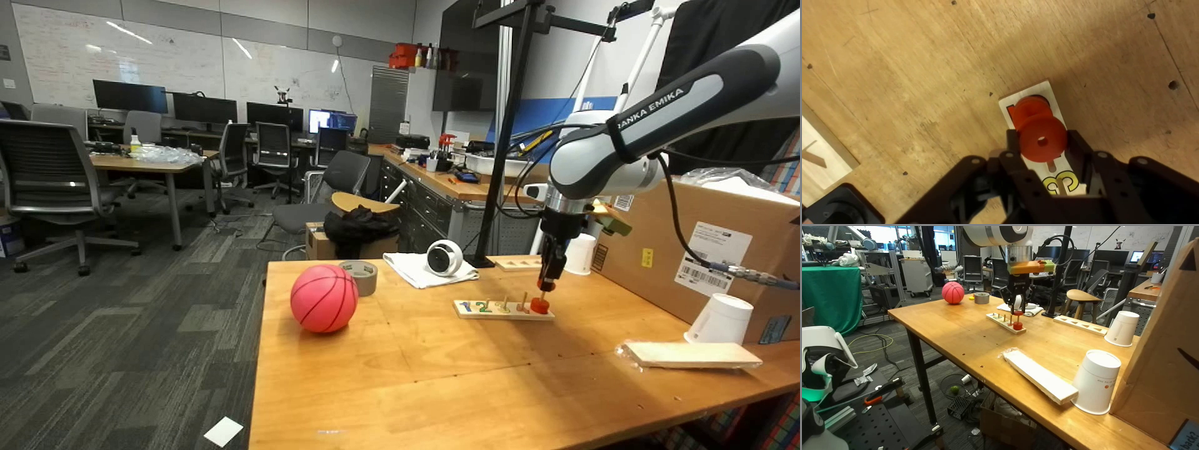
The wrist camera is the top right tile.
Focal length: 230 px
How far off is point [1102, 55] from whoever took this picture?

Roughly 22 cm.

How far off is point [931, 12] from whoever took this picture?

Roughly 22 cm.

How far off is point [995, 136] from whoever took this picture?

Roughly 25 cm.

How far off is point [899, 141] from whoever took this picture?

Roughly 26 cm.

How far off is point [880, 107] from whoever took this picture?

Roughly 25 cm.

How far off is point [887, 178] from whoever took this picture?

Roughly 28 cm.

